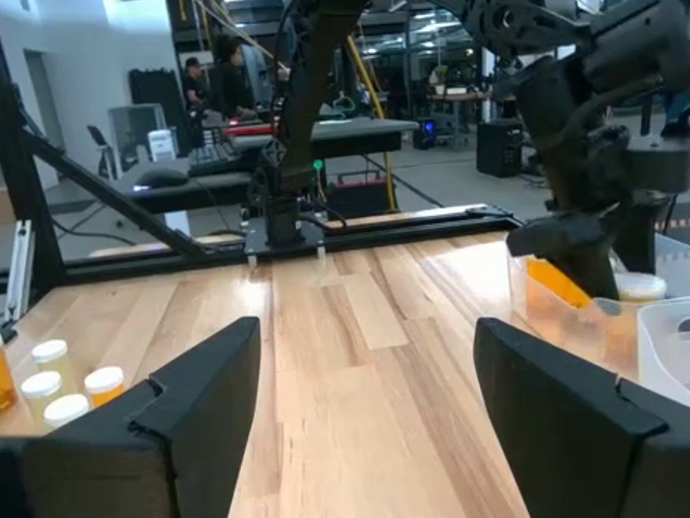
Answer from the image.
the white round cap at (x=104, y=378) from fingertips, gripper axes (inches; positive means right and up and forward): [-7.1, -6.3, 8.1]
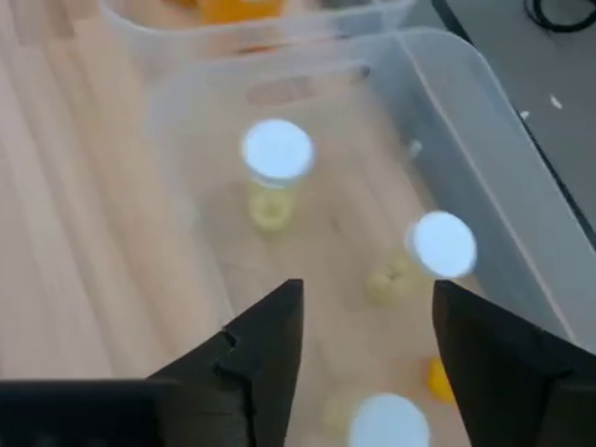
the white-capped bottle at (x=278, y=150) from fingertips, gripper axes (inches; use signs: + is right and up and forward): [-1.3, 1.1, 2.4]
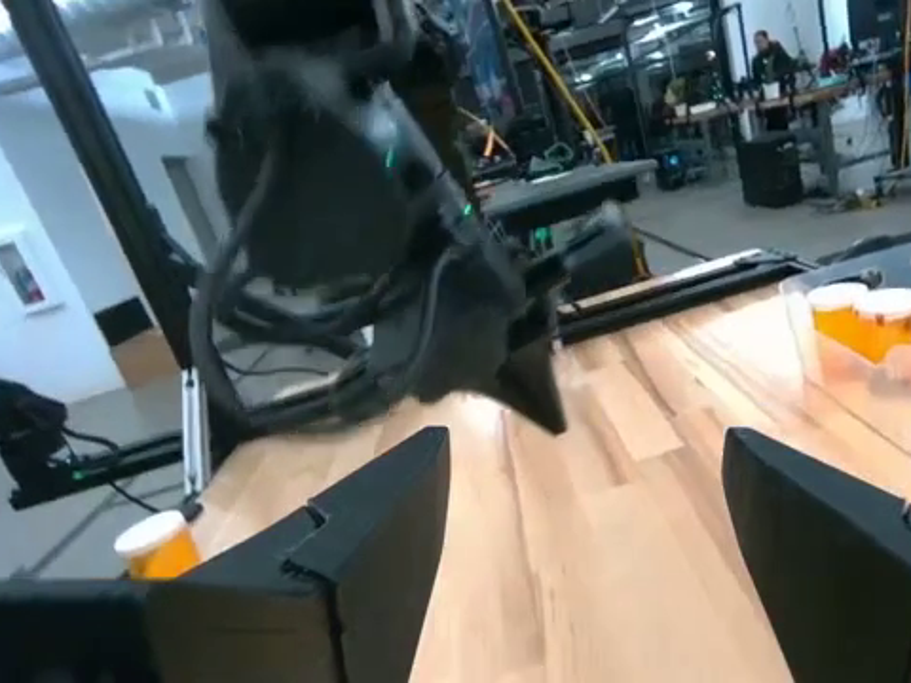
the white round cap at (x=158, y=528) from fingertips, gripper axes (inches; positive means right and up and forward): [-11.2, -8.7, 10.4]
